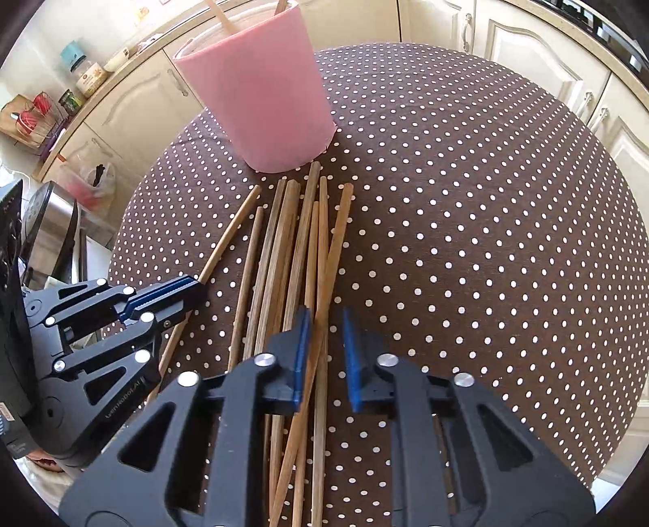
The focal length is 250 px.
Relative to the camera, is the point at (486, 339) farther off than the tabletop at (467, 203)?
No
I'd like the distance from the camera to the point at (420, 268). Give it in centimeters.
12.8 cm
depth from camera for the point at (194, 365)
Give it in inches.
5.3 in
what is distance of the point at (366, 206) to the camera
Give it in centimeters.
14.8 cm
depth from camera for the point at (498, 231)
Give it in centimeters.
12.3 cm
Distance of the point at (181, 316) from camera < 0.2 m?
Yes
